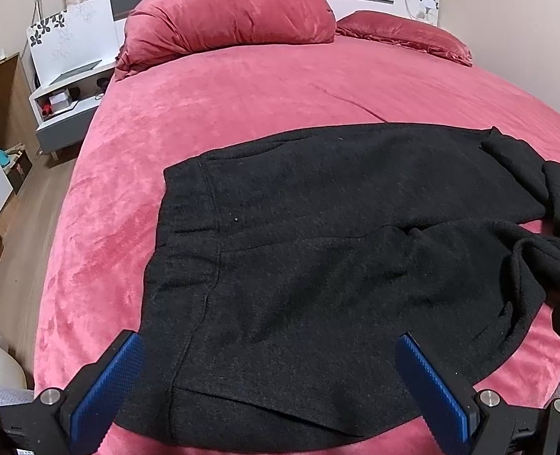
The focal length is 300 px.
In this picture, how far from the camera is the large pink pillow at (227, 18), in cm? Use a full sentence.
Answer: Along the camera's viewing axis, the large pink pillow at (227, 18) is 87.5 cm out.
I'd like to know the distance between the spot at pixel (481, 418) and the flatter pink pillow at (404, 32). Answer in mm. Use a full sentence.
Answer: The real-world distance between the spot at pixel (481, 418) and the flatter pink pillow at (404, 32) is approximately 1598 mm.
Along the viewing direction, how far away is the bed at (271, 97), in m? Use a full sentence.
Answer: From the viewpoint of this photo, the bed at (271, 97) is 0.587 m away.
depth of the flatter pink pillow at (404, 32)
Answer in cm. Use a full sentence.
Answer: The camera sees the flatter pink pillow at (404, 32) at a depth of 115.6 cm.
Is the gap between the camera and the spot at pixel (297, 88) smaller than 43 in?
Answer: yes
